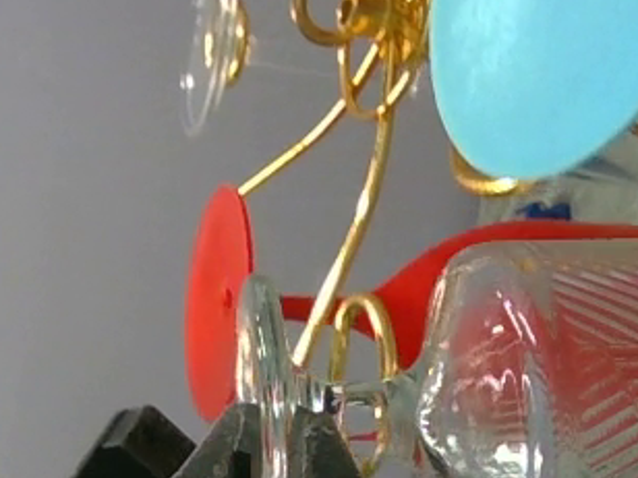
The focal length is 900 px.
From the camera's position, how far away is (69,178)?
2.405 feet

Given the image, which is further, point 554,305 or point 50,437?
point 50,437

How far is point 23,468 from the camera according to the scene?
743 mm

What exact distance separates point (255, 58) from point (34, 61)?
179 millimetres

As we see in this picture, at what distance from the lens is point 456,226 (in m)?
0.837

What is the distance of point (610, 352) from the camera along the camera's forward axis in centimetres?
15.1

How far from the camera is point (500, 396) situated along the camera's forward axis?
6.00 inches

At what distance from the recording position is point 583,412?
0.476 feet

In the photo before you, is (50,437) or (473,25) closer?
(473,25)

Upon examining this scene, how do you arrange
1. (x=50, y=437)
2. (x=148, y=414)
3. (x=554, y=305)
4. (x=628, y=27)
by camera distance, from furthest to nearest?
(x=50, y=437) → (x=148, y=414) → (x=554, y=305) → (x=628, y=27)

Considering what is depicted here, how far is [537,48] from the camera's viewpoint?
141mm

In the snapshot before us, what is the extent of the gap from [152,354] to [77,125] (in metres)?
0.200

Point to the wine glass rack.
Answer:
[363,201]

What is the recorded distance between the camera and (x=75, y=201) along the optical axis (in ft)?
2.417

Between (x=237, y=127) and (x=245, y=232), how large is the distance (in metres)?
0.498

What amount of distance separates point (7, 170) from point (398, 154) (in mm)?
334

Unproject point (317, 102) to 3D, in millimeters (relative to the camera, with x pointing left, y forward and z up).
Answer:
(1, 793, 117)

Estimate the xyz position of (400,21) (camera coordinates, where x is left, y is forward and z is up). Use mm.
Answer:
(-23, 255, 60)
